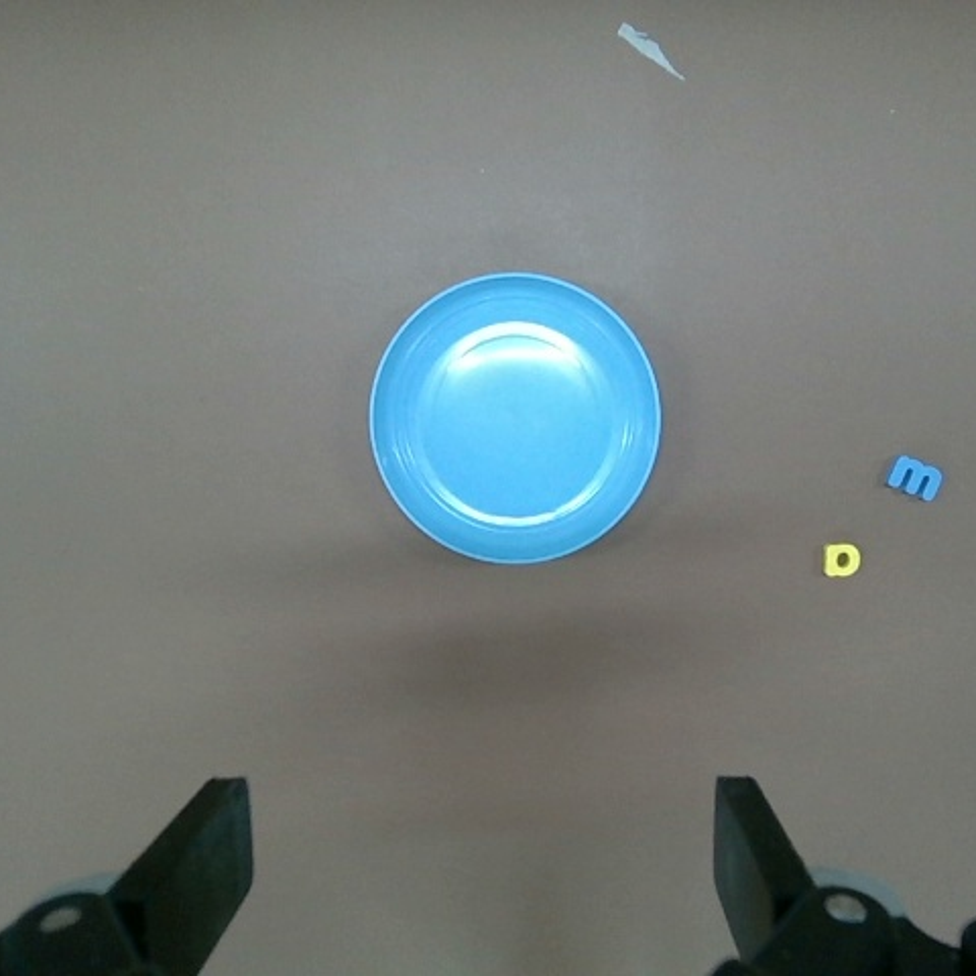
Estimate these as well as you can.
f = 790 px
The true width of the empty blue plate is 19.8 centimetres.
